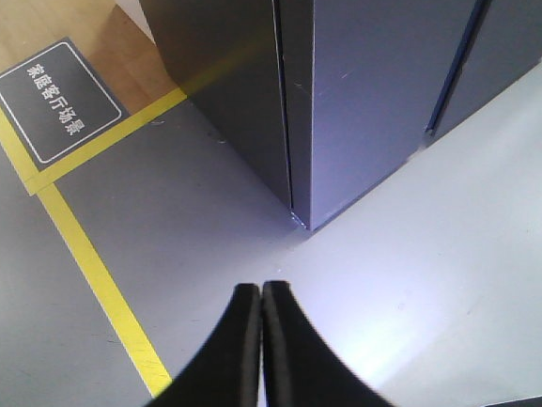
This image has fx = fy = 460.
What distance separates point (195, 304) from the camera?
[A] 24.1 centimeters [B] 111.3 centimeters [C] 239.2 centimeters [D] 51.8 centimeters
B

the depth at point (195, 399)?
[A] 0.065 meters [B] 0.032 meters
A

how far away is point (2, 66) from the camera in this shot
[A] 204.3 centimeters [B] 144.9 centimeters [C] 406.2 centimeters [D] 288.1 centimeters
B

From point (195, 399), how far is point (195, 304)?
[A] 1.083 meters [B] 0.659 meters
A

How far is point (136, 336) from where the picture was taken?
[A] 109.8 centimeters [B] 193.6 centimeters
A

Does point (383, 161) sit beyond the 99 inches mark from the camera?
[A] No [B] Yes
A

